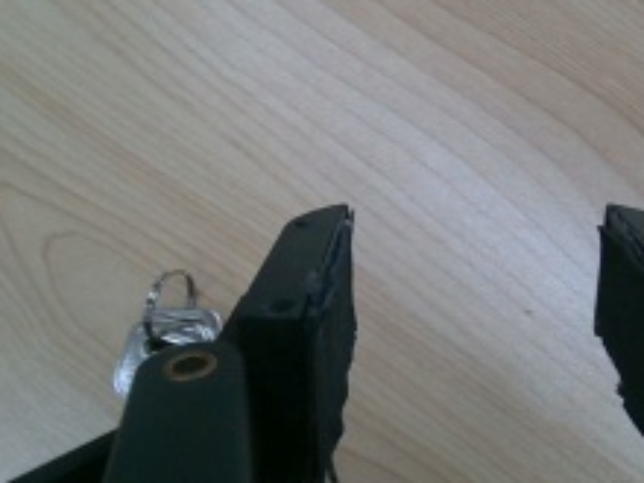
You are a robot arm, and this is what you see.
Q: What distance is the point at column 109, row 341 from the camera at? No need to be exact.
A: I'd estimate 8in.
Q: From this vantage point, how far off is the point at column 475, row 323? No need to be exact.
A: I'd estimate 7in.
Q: Estimate the true distance between the point at column 619, row 349 and the point at column 358, row 390. No need to be exact.
A: approx 4in
Q: Which one's further back, the point at column 420, row 95 or the point at column 619, row 349?
A: The point at column 420, row 95 lies farther out.
Q: checking depth order, the point at column 358, row 390 or the point at column 180, row 51 nearer the camera?
A: The point at column 358, row 390.
Q: In three-dimensional space, how far apart are the point at column 109, row 341 and the point at column 475, row 323? No need to be exact.
A: 4in
Q: What depth would a depth sensor at the camera report for the point at column 30, row 162? No need to be exact.
A: Around 8in.
